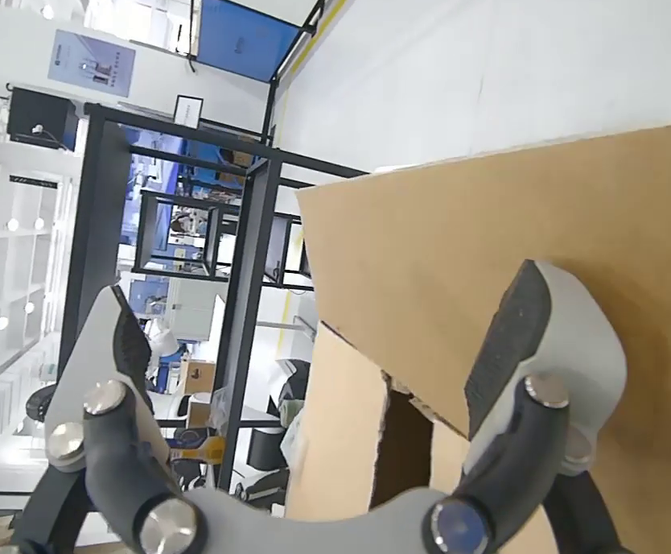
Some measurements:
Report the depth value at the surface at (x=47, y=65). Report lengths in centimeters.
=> 304.1 centimeters.
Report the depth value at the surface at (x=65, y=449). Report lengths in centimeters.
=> 7.6 centimeters.
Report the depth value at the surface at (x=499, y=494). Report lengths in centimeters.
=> 6.0 centimeters.
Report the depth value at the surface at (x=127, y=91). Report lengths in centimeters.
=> 315.9 centimeters.
